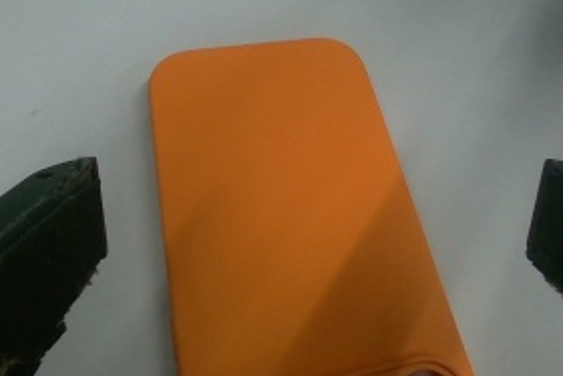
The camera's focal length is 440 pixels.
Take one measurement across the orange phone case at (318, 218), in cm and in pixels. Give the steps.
Actual size: about 7.3 cm
Endpoints: (165, 235), (413, 209)
Apparent size = sqrt((413 - 165)^2 + (235 - 209)^2) = 249 px
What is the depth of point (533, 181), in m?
0.16
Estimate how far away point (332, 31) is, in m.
0.17
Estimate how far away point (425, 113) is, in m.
0.16
